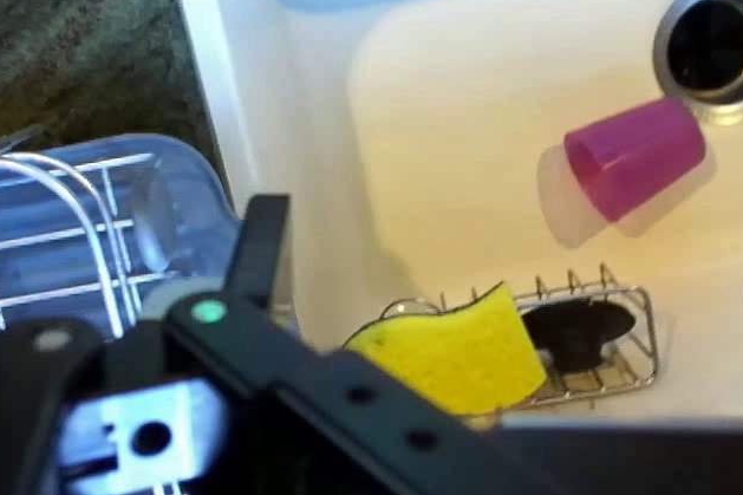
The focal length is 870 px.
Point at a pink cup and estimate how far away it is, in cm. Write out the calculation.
Location: (638, 148)
Opposite edges: (580, 185), (689, 111)
Size in pixels = √((689 − 580)² + (185 − 111)²) = 132 px
Real size ≈ 9.4 cm
Depth = focal length × real size ÷ size in pixels = 870 × 9.4 ÷ 132 = 62.0 cm
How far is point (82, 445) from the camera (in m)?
0.105
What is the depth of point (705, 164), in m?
0.678
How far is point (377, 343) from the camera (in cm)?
54.6
